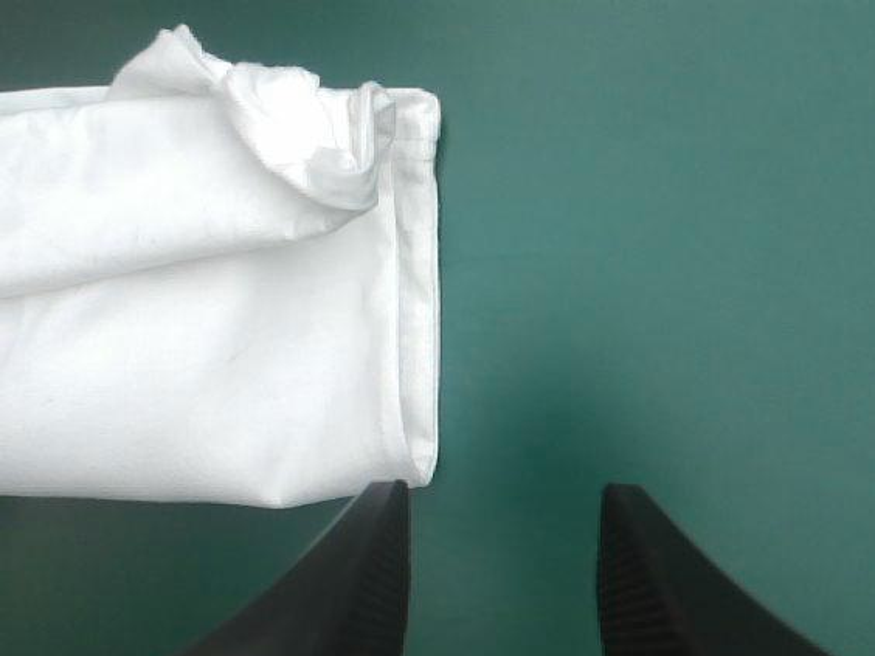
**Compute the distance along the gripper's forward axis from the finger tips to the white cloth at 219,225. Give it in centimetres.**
around 12.3 centimetres

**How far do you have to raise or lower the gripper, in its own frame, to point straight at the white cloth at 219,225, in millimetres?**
up by 23 millimetres

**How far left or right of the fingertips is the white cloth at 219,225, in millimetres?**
left by 84 millimetres

